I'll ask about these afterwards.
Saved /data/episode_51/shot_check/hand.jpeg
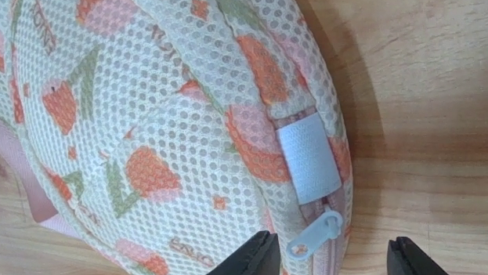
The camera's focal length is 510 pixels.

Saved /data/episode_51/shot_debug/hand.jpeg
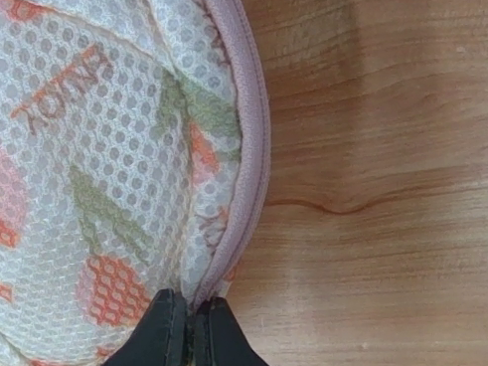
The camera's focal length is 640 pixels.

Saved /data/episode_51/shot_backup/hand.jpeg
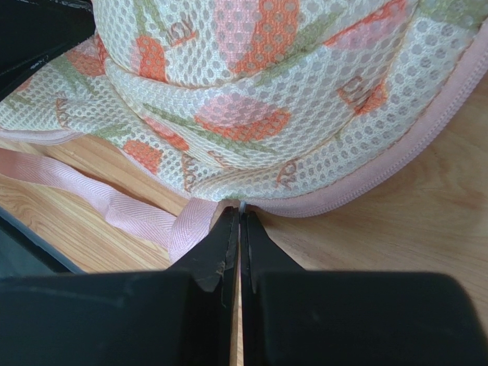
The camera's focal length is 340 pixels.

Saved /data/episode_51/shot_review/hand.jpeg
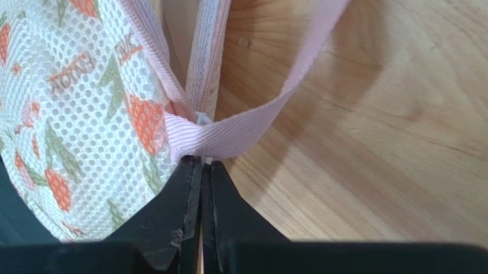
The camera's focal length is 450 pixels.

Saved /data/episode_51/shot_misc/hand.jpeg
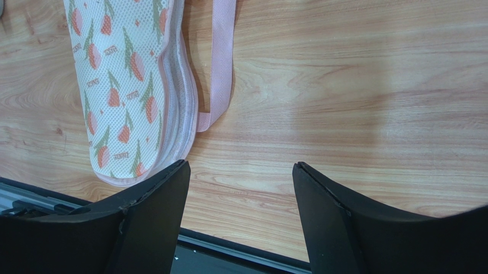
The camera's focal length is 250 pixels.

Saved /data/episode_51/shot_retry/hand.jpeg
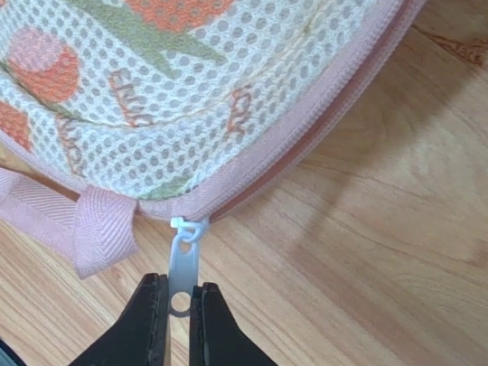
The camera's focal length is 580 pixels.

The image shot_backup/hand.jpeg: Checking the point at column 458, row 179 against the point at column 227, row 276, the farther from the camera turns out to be the point at column 458, row 179.
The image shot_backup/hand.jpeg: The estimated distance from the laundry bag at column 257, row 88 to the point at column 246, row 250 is 4.8 centimetres.
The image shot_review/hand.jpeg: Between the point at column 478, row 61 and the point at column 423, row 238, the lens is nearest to the point at column 478, row 61.
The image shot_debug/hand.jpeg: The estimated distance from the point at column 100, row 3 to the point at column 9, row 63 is 2.4 centimetres.
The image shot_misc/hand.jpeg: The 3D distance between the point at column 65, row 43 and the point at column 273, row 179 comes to 34.7 centimetres.
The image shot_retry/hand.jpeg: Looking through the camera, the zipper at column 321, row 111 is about 14.1 centimetres away.
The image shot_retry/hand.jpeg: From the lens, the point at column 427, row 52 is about 15.9 centimetres away.
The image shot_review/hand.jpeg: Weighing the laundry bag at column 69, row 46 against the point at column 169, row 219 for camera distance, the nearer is the point at column 169, row 219.
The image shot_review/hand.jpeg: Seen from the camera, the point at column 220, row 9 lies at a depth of 14.5 centimetres.
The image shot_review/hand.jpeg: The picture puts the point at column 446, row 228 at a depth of 15.7 centimetres.
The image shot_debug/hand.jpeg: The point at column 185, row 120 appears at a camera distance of 13.7 centimetres.
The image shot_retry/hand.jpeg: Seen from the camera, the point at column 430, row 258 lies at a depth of 16.5 centimetres.
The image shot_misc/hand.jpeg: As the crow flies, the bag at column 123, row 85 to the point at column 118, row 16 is 7.1 centimetres.
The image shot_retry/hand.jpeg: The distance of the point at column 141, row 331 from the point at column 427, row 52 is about 10.5 centimetres.
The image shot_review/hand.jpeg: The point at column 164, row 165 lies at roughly 15.3 centimetres from the camera.
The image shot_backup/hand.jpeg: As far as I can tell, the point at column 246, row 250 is 9.9 centimetres from the camera.
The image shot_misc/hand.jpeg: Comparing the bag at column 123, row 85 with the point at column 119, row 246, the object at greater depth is the bag at column 123, row 85.
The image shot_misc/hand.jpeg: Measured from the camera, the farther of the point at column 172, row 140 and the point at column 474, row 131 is the point at column 172, row 140.
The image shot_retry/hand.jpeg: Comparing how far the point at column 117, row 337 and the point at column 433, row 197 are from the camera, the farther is the point at column 433, row 197.
